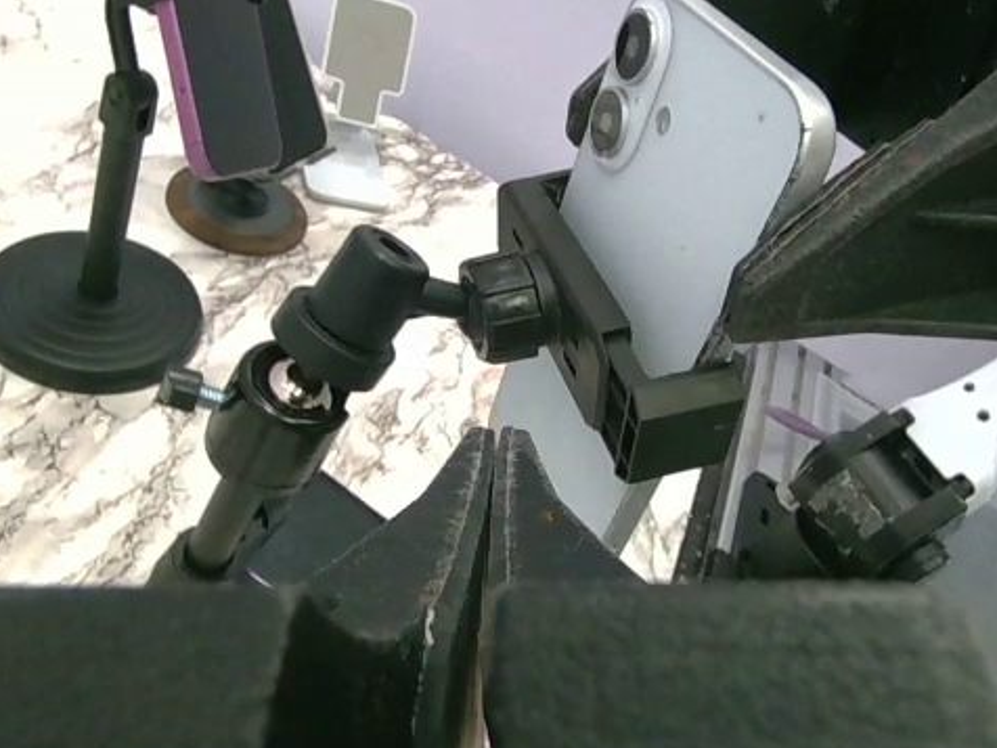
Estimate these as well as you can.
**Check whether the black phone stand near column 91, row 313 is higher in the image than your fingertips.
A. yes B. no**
A

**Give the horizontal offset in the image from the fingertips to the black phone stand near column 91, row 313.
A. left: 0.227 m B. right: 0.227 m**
A

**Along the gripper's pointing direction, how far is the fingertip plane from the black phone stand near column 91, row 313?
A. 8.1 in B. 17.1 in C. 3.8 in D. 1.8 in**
A

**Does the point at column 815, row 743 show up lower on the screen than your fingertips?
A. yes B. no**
A

